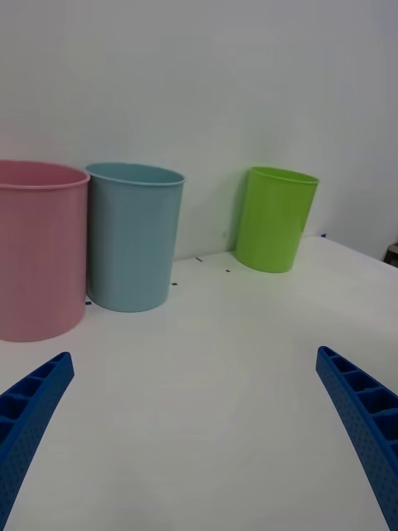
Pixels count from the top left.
Which one is deeper in the image, the green bin at pixel x=273, y=220 or the pink bin at pixel x=38, y=249? Return JSON.
=> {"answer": "green bin"}
For my lab report, what is the width of the green bin at pixel x=273, y=220, in inches? Return JSON.
=> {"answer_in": 6.1}
I need the length of the green bin at pixel x=273, y=220. Report lengths in inches. Return JSON.
=> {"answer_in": 10.2}
